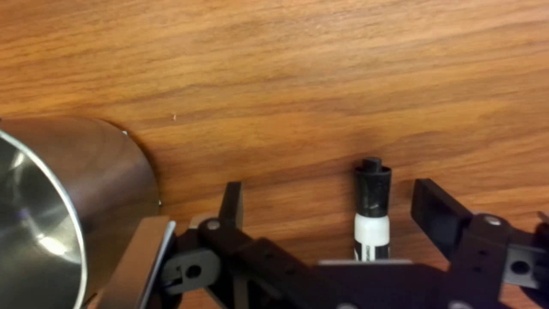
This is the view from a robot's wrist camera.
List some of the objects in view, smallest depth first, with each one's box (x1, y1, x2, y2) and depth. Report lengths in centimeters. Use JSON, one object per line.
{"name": "metal cup", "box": [0, 118, 158, 309], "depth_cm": 11.6}
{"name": "black and white marker", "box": [354, 158, 392, 261], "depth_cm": 15.6}

